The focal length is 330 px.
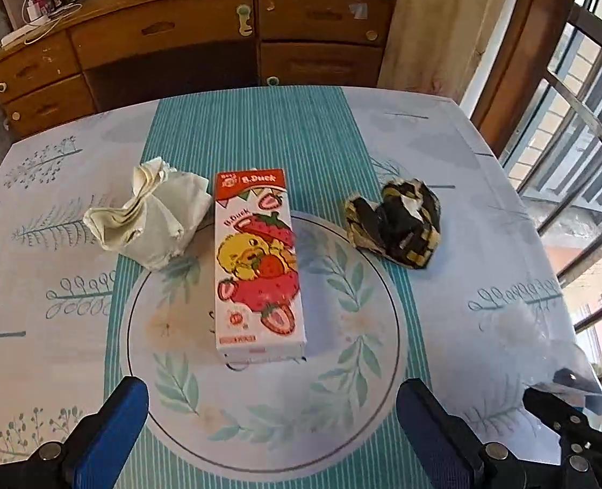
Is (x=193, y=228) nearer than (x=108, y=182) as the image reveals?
Yes

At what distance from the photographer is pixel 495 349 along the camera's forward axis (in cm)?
21.8

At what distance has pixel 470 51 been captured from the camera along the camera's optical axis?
0.464 m

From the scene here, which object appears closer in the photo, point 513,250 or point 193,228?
point 193,228

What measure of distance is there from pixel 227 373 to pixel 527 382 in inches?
9.22

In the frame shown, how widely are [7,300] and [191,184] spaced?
20.8 centimetres

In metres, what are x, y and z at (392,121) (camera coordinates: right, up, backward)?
(0.109, 0.148, -0.363)

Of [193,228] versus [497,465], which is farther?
[193,228]

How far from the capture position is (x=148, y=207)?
202mm

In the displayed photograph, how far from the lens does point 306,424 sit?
183 millimetres

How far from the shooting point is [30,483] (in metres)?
0.043

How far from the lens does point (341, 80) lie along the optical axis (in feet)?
2.846

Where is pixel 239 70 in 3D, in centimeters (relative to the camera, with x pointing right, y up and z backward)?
(-15.6, 48.7, -81.1)

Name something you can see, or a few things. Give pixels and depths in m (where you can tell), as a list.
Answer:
- clear plastic bag (522, 329)
- strawberry drink carton (258, 265): 0.198 m
- crumpled black-and-yellow wrapper (395, 224): 0.216 m
- crumpled white tissue (151, 219): 0.205 m

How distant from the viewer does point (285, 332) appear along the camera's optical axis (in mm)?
176

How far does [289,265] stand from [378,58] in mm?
841

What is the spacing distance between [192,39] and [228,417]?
864mm

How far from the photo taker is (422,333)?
8.73 inches
